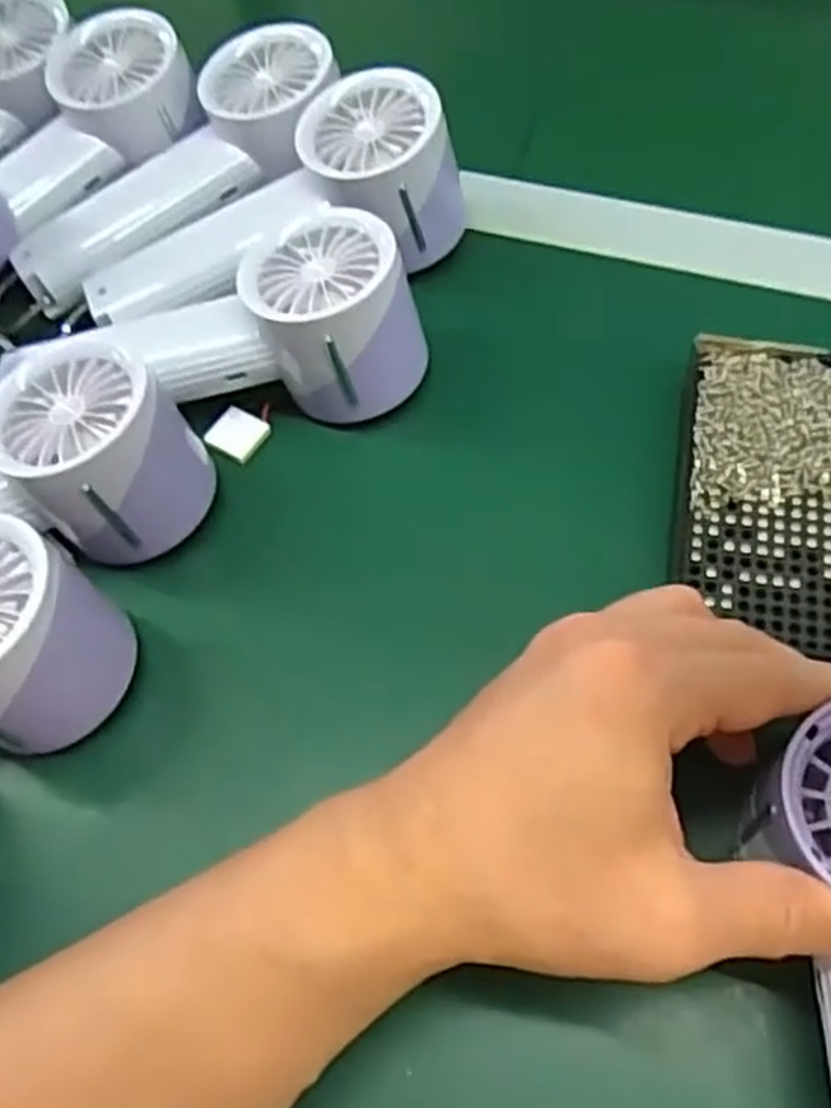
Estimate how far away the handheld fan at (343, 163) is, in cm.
41.2
